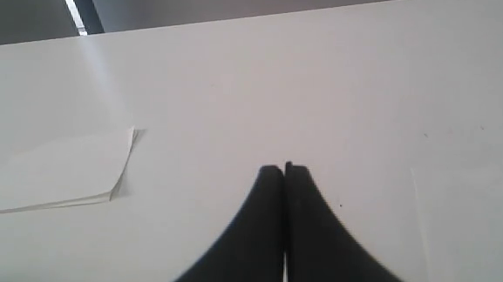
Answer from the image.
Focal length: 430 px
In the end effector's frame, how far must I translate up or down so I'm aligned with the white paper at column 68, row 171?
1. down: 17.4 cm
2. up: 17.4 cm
1
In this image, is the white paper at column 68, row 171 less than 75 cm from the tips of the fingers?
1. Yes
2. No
1
